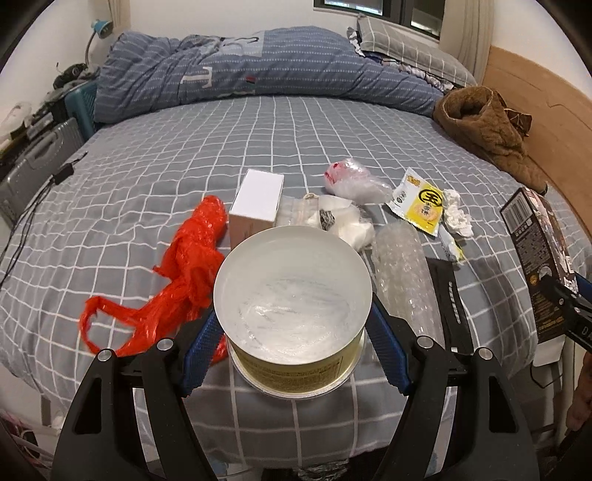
camera-to-crumpled tissue at (x=457, y=217) distance (millimetres) = 266
depth of the yellow sachet at (x=418, y=204) (millimetres) = 300
the black packet at (x=449, y=300) depth estimate (millimetres) = 197
dist the white carton at (x=256, y=204) to the crumpled tissue at (x=457, y=217) (millimetres) = 277
the bed at (x=296, y=129) distance to camera (millimetres) = 498
Distance (the red plastic bag at (x=177, y=273), the black packet at (x=449, y=300)) (millimetres) = 268
